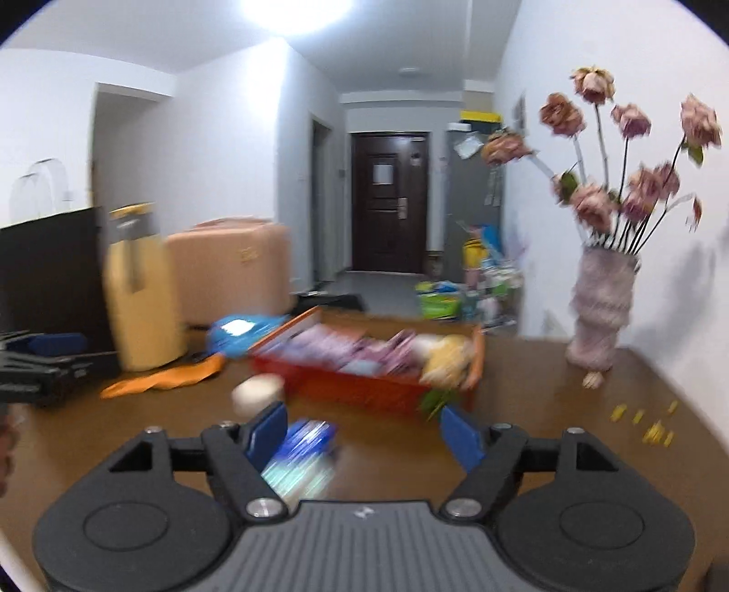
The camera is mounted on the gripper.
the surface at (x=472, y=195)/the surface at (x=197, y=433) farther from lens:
the surface at (x=472, y=195)
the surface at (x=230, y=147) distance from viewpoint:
8.6 ft
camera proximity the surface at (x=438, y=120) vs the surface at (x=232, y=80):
the surface at (x=232, y=80)
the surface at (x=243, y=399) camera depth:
1.4 ft
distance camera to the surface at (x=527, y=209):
6.2 ft
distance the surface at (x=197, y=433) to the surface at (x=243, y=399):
0.3 ft
